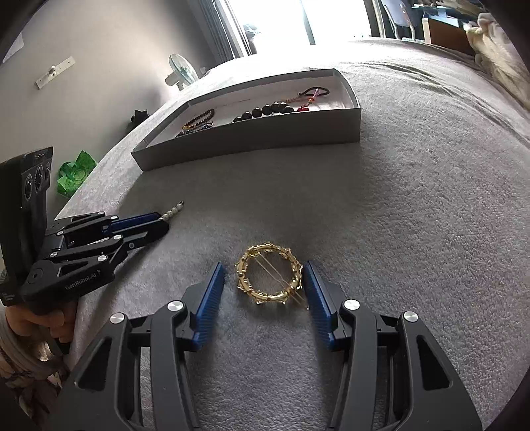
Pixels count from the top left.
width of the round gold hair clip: 35 mm
